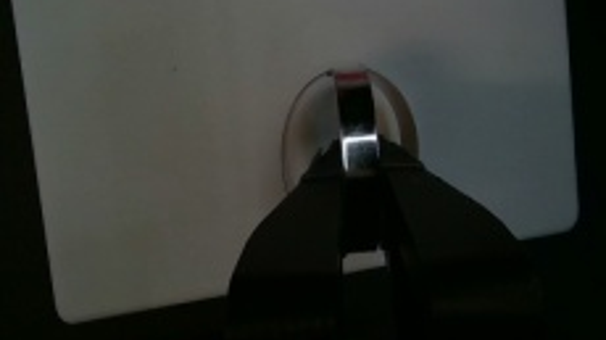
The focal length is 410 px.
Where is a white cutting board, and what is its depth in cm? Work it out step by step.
Pixel: (167, 48)
Opposite edges: (21, 50), (563, 13)
Size in pixels = sqrt((563 - 21)^2 + (50 - 13)^2) = 543 px
True size ≈ 25.0 cm
Depth = focal length * true size / size in pixels = 410 * 25.0 / 543 = 18.9 cm
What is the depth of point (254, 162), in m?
0.191
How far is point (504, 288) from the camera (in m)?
0.072
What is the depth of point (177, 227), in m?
0.191
